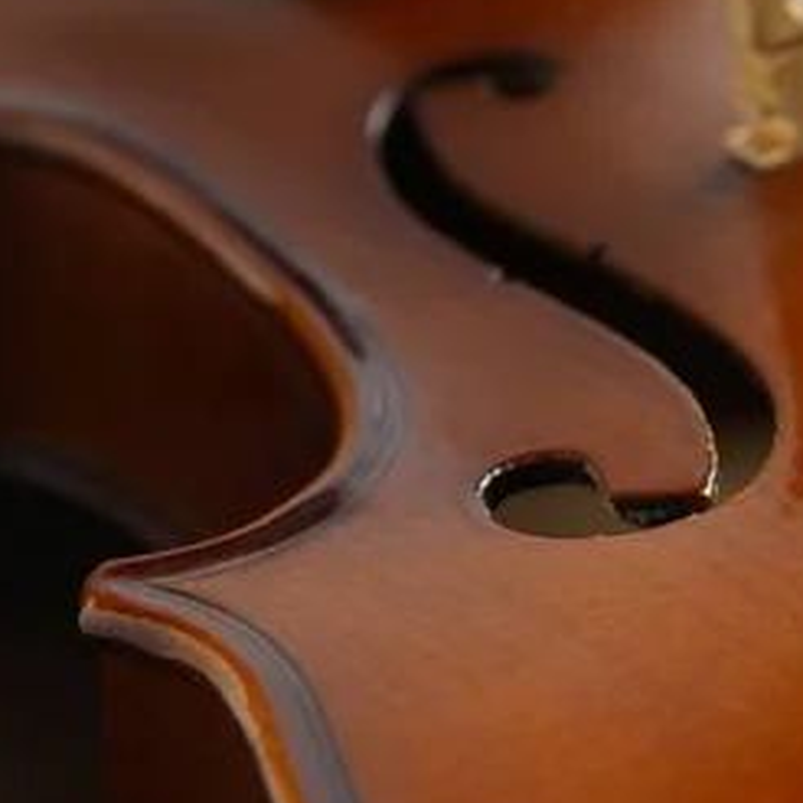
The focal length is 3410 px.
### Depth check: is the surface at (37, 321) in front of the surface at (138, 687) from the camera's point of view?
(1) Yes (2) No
(2)

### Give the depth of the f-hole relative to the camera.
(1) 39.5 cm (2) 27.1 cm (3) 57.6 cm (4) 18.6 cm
(2)

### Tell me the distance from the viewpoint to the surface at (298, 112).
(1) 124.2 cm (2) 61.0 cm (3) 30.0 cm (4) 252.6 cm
(3)

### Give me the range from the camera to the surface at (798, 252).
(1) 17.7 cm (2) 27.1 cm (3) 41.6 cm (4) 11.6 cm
(2)

